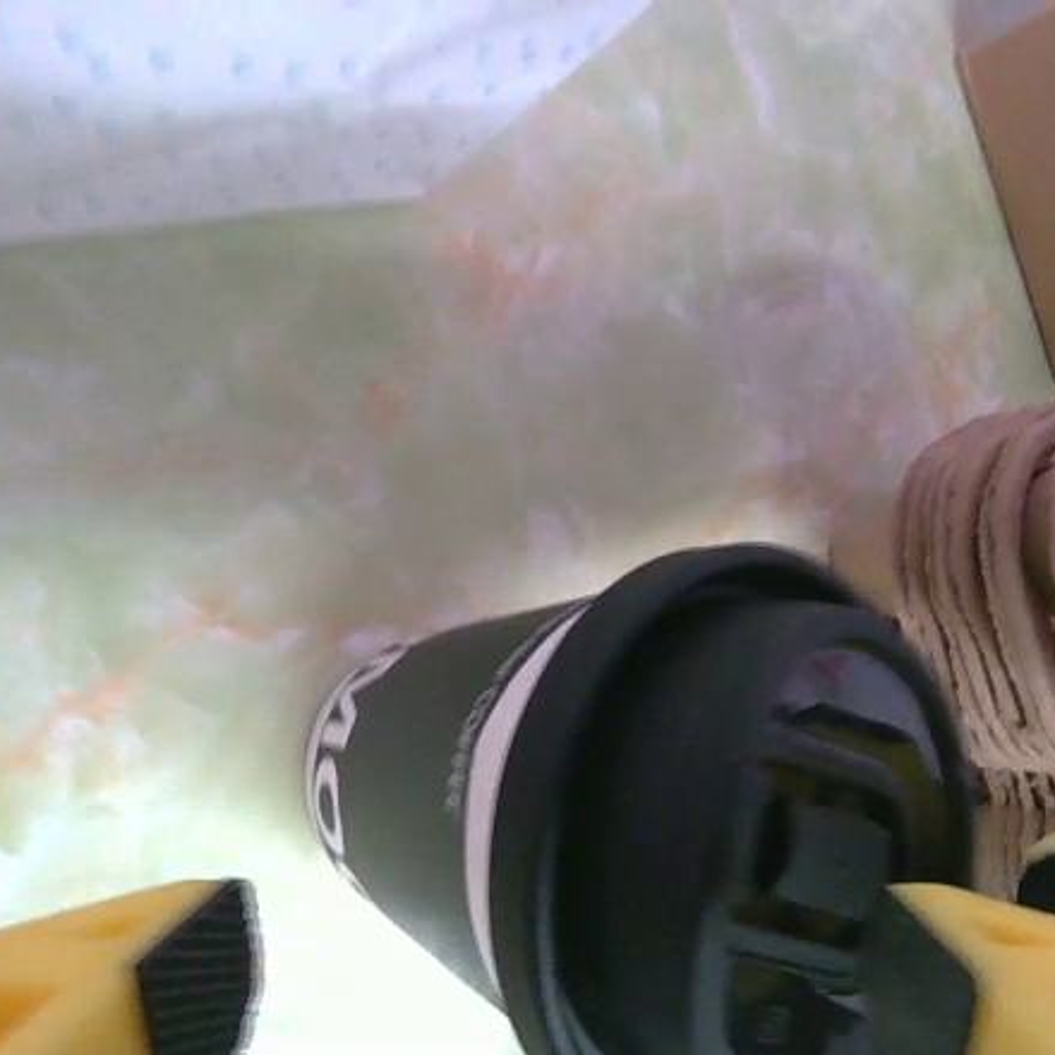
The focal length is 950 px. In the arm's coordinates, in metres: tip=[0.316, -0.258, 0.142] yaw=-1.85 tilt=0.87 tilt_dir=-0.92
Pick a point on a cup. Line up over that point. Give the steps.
Cup: pixel (416, 780)
Going straight down, the gripper lands at: (206, 785)
Error right in the image ≈ 0.014 m
Error up in the image ≈ 0.004 m
Image right, in the arm's axes = (cos(yaw), sin(yaw)) = (cos(-1.85), sin(-1.85)) = (-0.276, -0.961)
Image up, in the arm's axes = (-sin(yaw), cos(yaw)) = (0.961, -0.276)
Move = error right × image right + error up × image up = 0.014 × (-0.276, -0.961) + 0.004 × (0.961, -0.276) = (0.000, -0.015) m
Target = tip + move = (0.316, -0.258) + (0.000, -0.015) = (0.316, -0.273) m
Length of the move = √(0.000² + (-0.015)²) = 0.015 m
Lined up before the move (within 0.02 m)? 0.015 < 0.02, so yes
